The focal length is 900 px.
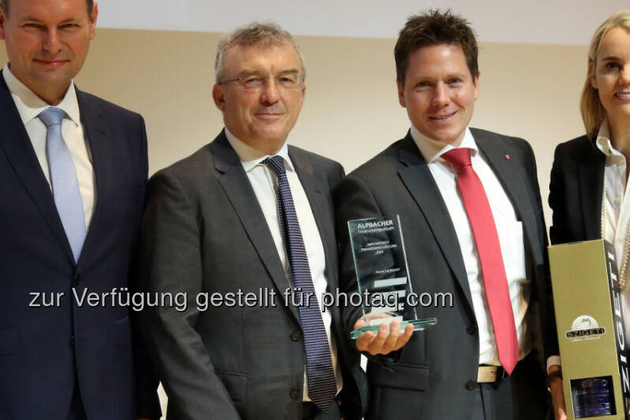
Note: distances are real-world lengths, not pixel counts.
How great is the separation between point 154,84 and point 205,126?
0.74 feet

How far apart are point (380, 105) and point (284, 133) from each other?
4.45 ft

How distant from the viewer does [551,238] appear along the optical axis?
242 centimetres

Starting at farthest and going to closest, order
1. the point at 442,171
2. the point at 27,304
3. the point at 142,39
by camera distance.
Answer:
1. the point at 142,39
2. the point at 442,171
3. the point at 27,304

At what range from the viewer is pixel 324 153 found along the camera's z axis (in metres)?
3.25

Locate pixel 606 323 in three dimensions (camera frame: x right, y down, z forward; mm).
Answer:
(649, 253, 2057)

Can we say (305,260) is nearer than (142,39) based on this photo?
Yes

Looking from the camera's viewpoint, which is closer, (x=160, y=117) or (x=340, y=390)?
(x=340, y=390)

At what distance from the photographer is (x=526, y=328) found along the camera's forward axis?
2.22 metres

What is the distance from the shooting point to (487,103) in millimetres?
3605

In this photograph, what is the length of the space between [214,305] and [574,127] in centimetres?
231

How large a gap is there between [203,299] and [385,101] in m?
1.60

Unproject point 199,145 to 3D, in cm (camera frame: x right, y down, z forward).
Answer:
(-39, -22, 303)

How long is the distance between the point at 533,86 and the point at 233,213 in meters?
2.05

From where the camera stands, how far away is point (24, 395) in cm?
186

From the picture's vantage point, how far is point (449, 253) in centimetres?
210

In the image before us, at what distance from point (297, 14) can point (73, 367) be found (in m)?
1.63

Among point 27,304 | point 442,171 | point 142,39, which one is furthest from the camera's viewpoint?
point 142,39

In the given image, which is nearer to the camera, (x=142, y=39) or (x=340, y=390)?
(x=340, y=390)

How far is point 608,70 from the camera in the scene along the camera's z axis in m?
2.32

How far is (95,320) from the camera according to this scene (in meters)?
1.94

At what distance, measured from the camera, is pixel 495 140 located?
2.31 meters

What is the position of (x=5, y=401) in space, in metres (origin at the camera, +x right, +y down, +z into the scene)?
(-0.65, 0.40, 1.85)
